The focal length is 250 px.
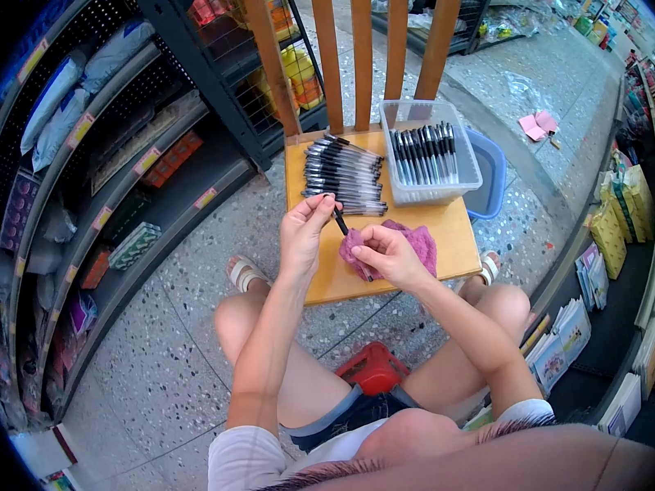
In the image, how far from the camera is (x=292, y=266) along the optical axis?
0.322m

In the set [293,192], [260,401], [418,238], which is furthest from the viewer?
[293,192]

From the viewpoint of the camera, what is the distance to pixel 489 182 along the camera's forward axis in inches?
31.77

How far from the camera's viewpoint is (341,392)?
18.57 inches

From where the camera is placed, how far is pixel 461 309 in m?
0.312

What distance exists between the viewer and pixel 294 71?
0.612 m

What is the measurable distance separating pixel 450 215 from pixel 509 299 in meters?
0.207

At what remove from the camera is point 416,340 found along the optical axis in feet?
2.549

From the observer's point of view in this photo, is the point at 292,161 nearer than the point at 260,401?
No

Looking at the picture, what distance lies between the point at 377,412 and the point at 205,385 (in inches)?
29.07

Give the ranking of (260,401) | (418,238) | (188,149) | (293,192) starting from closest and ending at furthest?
(260,401), (418,238), (293,192), (188,149)

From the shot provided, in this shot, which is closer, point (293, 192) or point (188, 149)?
point (293, 192)

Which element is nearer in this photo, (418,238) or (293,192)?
(418,238)

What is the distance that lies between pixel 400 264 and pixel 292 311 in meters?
0.161

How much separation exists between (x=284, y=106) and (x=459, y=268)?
0.470 meters

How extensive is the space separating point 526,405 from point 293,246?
37.1 cm

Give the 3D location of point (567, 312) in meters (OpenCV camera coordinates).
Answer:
(0.844, 0.239, 0.555)

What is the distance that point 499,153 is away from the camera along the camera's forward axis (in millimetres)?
753

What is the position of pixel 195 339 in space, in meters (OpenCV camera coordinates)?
(-0.520, 0.361, 0.837)

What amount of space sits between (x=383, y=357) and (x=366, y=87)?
2.302 ft

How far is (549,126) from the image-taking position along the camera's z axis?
2.695 ft

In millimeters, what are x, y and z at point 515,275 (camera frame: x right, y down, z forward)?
(725, 114, 772)

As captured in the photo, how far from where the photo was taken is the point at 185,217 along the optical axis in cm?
78.6
